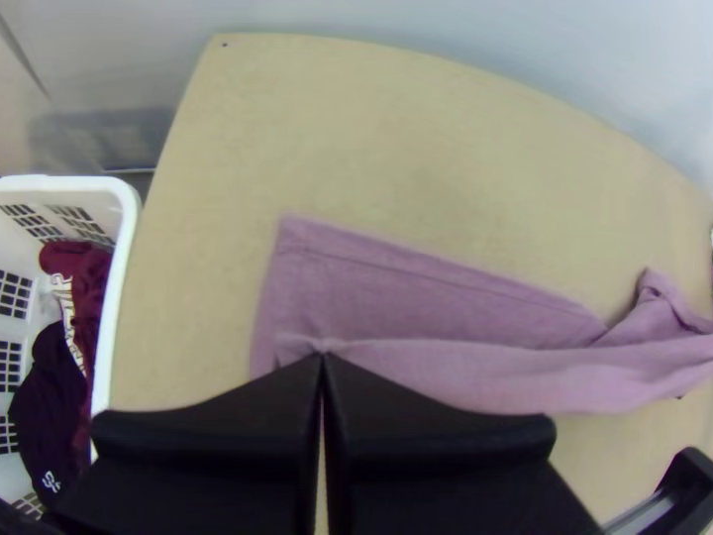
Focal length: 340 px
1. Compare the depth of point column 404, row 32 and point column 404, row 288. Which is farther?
point column 404, row 32
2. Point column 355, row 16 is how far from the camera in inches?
14.0 in
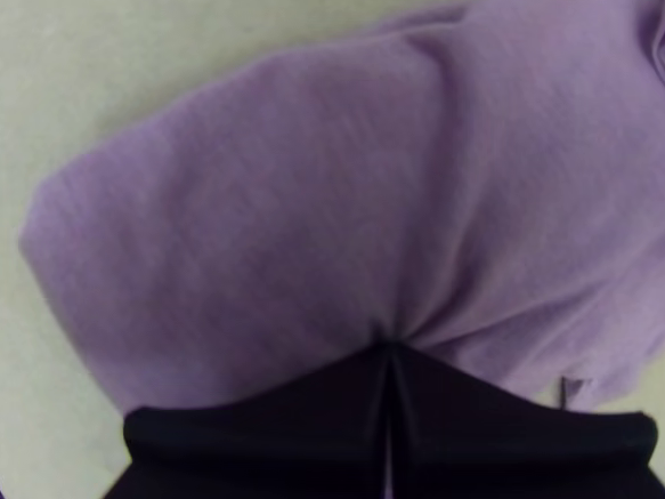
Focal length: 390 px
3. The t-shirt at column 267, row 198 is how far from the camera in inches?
3.1 in
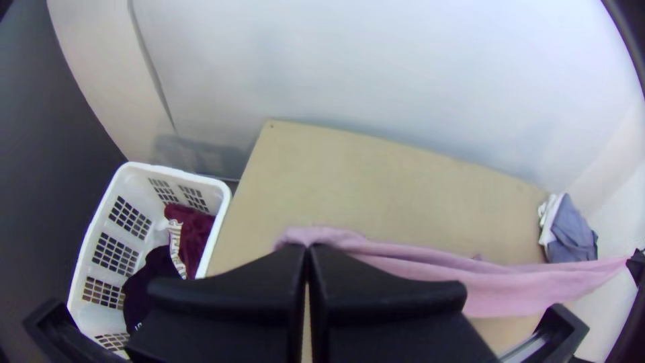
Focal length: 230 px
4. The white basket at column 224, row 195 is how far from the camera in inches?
20.5 in
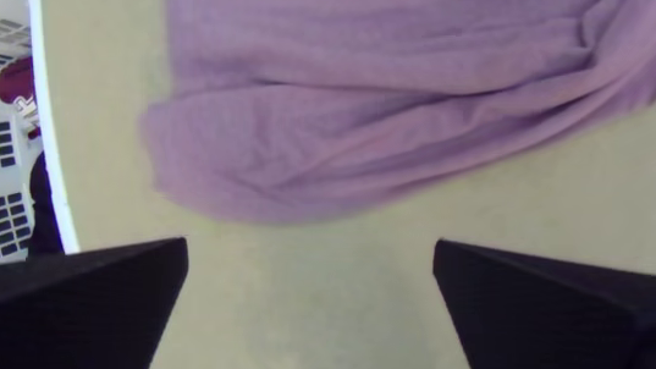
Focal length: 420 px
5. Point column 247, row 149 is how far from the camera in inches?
10.5 in
